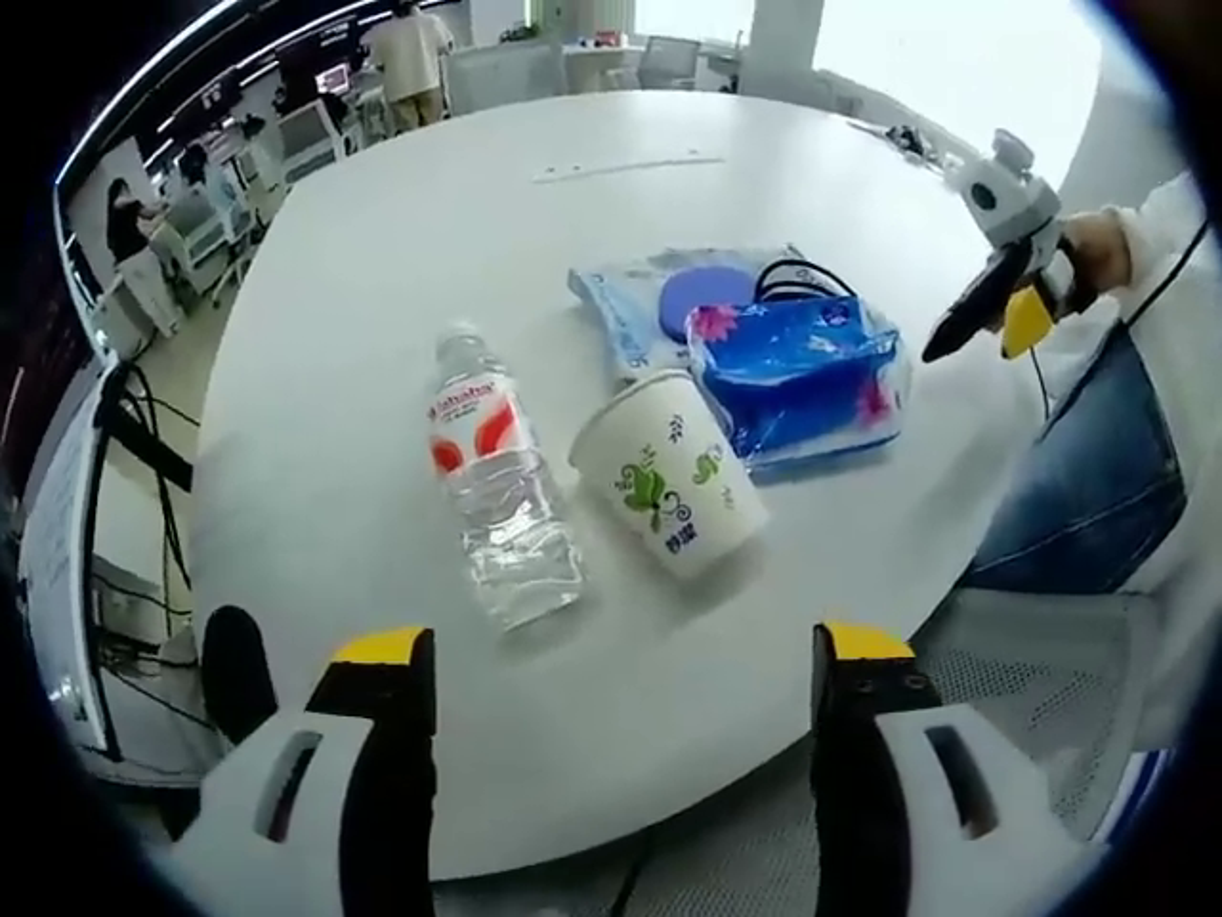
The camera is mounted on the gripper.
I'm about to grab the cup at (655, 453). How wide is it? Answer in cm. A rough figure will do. 8 centimeters
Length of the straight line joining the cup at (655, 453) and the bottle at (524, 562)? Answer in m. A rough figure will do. 0.08 meters
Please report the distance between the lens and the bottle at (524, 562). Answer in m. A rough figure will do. 0.17 meters
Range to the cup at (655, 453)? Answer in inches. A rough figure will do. 7 inches
